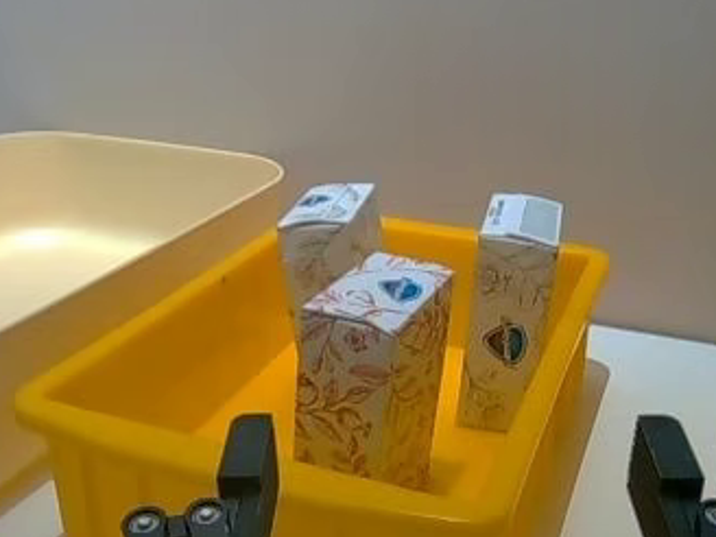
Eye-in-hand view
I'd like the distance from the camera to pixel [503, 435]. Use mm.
Roughly 401 millimetres.
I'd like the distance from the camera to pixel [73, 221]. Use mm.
Roughly 652 millimetres.
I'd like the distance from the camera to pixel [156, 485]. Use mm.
Roughly 283 millimetres.
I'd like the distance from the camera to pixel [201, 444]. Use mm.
Roughly 274 millimetres.
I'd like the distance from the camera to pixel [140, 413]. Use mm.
Roughly 365 millimetres.
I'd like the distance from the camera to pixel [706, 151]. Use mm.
Roughly 467 millimetres.
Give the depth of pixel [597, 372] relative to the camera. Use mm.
That's 471 millimetres.
